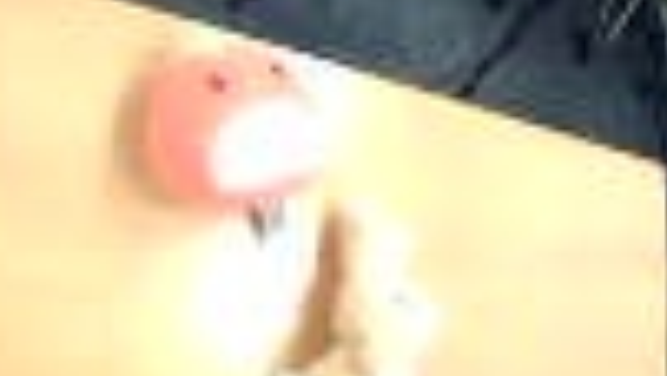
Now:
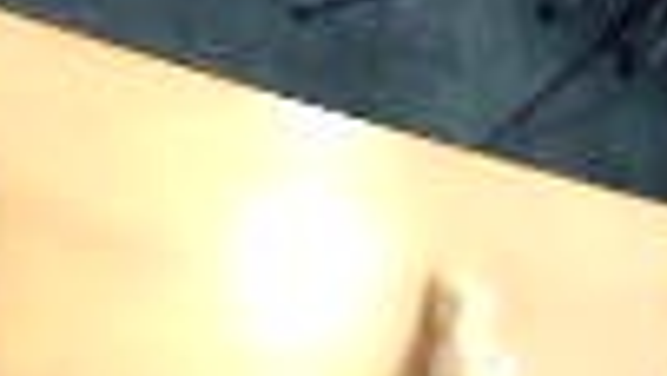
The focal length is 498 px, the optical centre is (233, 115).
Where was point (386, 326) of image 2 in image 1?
[280, 264]
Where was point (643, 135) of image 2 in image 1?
[604, 116]
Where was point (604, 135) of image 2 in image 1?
[559, 112]
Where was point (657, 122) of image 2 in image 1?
[618, 104]
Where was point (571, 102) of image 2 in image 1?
[522, 85]
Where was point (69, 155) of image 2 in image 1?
out of view
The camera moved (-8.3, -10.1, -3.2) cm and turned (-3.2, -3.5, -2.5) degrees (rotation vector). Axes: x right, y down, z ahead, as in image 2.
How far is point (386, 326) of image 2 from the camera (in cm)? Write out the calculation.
Match in image 1: (280, 264)
Lens distortion: too large to triangulate
Estimated depth ~ 42.4 cm
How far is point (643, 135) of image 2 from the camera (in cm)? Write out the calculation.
Match in image 1: (604, 116)
Lens distortion: too large to triangulate
Estimated depth ~ 166.9 cm
